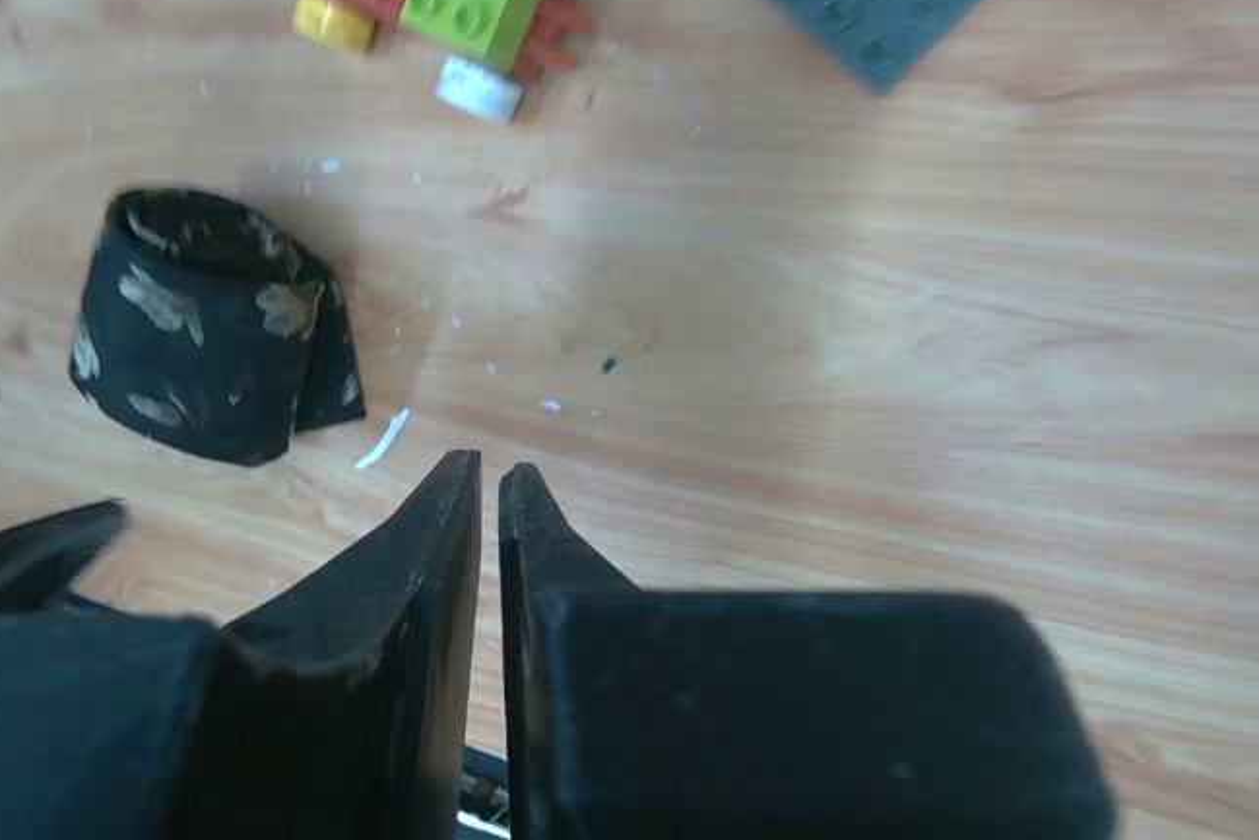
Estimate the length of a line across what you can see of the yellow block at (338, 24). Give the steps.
True size: about 2.7 cm
Endpoints: (295, 6), (370, 38)
Size in pixels = sqrt((370 - 295)^2 + (38 - 6)^2) = 82 px
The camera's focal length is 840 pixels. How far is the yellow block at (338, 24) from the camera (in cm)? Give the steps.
Depth = focal length * true size / size in pixels = 840 * 2.7 / 82 = 27.7 cm
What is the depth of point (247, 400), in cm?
28.1
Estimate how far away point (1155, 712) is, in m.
0.228
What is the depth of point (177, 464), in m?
0.365
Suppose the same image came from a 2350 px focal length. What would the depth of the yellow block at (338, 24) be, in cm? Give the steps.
Depth = focal length * true size / size in pixels = 2350 * 2.7 / 82 = 77.4 cm
